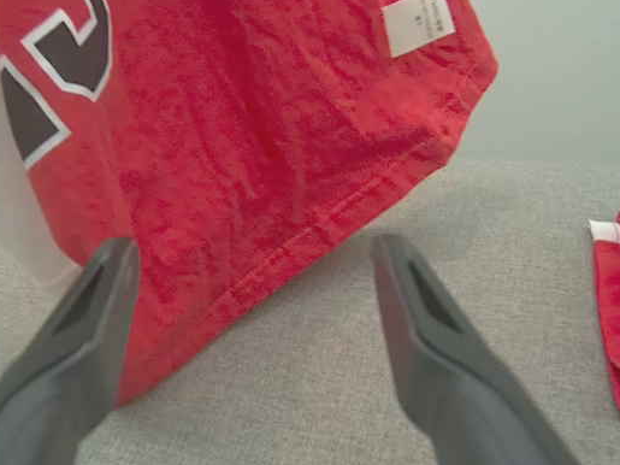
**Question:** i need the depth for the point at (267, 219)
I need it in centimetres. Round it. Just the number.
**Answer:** 27

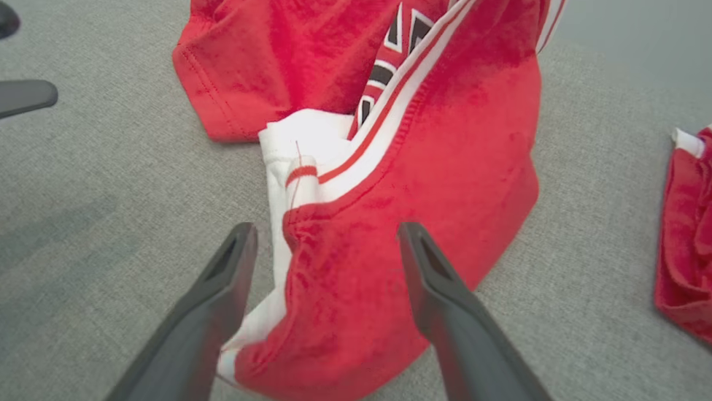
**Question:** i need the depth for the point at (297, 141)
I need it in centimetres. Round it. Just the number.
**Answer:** 16

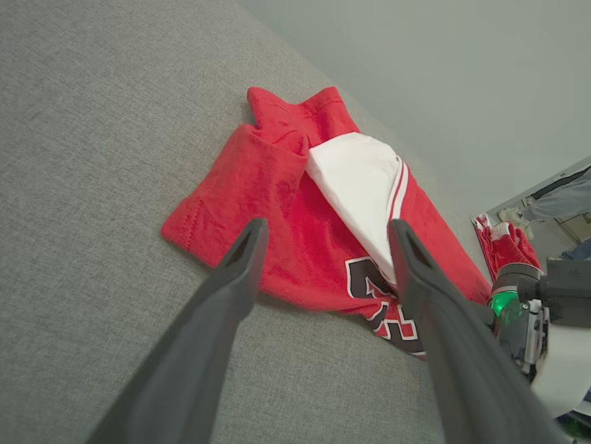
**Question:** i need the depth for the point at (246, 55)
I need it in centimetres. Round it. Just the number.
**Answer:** 30

